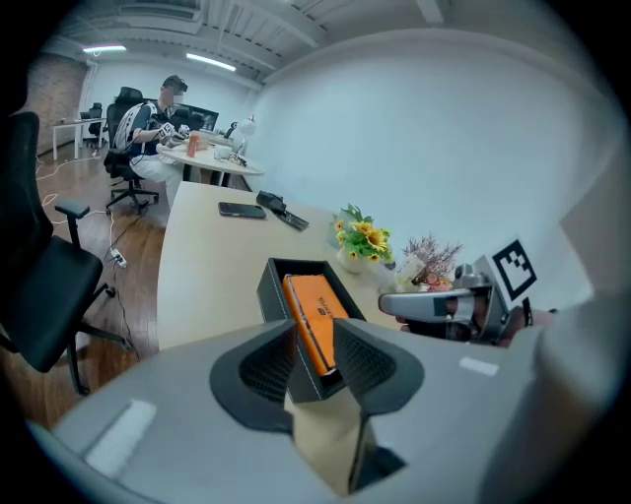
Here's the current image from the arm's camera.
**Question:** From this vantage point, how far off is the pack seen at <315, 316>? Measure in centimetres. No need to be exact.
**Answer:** It's roughly 20 cm from the lens.

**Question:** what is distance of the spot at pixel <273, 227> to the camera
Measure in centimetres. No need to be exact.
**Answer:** Somewhere near 51 cm.

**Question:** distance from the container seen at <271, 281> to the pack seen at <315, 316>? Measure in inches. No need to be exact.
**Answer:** Roughly 3 in.

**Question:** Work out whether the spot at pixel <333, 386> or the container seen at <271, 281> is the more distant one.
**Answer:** Looks like the container seen at <271, 281>.

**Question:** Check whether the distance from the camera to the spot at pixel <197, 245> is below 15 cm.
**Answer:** No.

